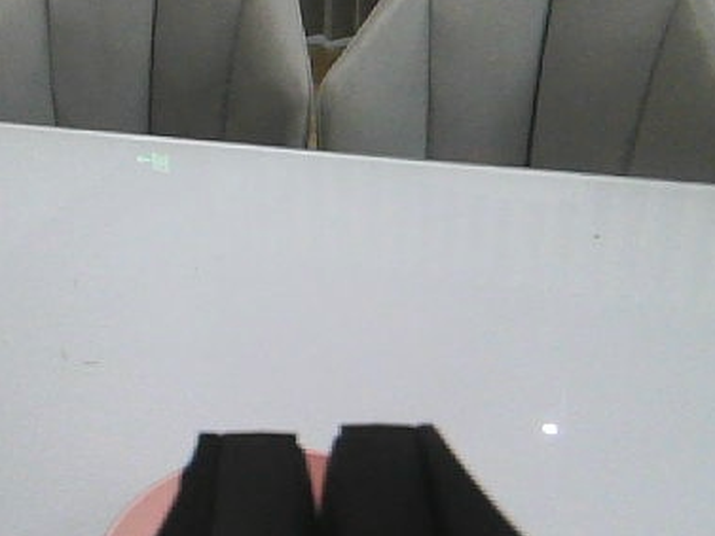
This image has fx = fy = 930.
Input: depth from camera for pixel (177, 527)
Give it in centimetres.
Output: Roughly 8.9 cm.
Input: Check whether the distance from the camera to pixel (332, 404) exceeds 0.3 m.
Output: Yes.
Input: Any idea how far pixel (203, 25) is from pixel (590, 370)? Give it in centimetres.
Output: Roughly 78.2 cm.
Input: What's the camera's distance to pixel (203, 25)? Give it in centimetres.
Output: Roughly 118.6 cm.
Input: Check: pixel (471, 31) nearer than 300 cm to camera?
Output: Yes.
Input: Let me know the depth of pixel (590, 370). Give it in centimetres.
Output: Roughly 59.1 cm.
